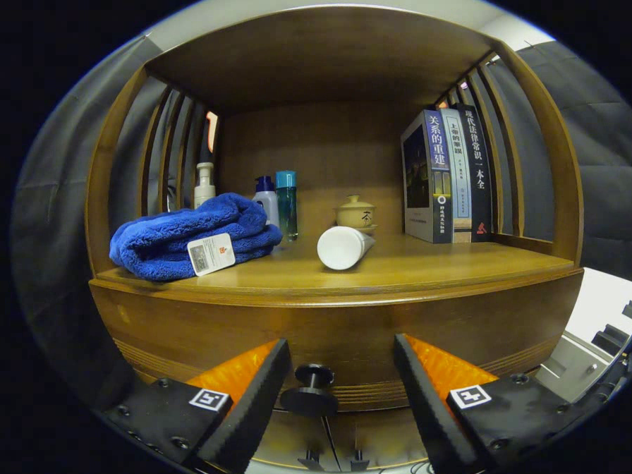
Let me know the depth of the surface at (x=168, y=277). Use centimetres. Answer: Roughly 17.8 cm.
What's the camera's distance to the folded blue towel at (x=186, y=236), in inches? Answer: The folded blue towel at (x=186, y=236) sits about 7.8 in away.
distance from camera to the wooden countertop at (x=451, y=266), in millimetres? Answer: 182 mm or so.
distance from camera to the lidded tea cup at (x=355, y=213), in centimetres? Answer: About 43.0 cm.
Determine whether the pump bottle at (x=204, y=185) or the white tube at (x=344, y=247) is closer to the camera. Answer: The white tube is in front.
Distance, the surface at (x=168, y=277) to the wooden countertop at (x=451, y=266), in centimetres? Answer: Looks like 25.9 cm.
